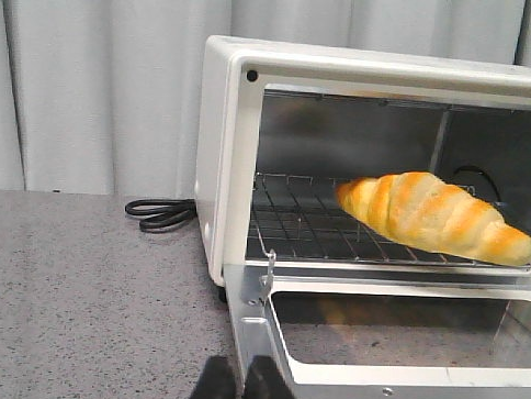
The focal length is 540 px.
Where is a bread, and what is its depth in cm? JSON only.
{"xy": [422, 213], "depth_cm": 40.1}
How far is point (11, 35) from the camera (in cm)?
60.8
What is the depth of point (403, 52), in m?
0.69
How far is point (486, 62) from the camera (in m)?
0.73
